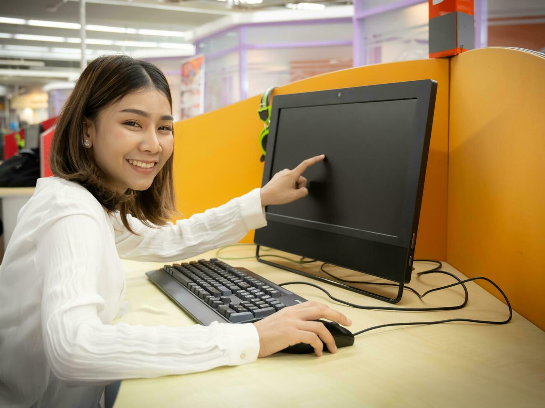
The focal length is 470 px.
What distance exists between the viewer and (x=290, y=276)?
105 centimetres

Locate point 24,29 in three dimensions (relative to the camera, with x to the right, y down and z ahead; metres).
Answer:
(-4.78, -3.37, 9.17)

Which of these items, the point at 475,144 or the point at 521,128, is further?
the point at 475,144

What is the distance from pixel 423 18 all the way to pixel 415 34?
165 millimetres

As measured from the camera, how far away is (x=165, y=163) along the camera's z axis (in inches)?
43.1

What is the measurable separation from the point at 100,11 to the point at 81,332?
8.55 m

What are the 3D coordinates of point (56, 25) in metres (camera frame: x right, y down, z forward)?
(-4.00, -3.32, 8.82)

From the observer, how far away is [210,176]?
1.52 metres

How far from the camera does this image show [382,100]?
0.93 metres

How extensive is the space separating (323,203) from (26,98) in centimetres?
1791

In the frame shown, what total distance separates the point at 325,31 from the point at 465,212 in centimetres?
646

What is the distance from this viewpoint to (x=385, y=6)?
4.98 meters

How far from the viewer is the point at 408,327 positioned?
724 mm

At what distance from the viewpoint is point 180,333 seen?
23.8 inches

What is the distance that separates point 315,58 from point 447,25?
6.28 meters

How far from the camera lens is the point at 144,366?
0.56 m

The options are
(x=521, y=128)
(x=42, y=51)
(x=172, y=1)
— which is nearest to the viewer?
(x=521, y=128)

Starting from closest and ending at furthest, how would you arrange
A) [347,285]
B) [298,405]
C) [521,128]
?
[298,405], [521,128], [347,285]

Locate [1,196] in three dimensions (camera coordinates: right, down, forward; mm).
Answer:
(-1621, -46, 2846)

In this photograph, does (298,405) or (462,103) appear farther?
(462,103)

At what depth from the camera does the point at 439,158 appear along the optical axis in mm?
1122

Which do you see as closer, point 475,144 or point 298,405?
point 298,405

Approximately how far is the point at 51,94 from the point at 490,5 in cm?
1137
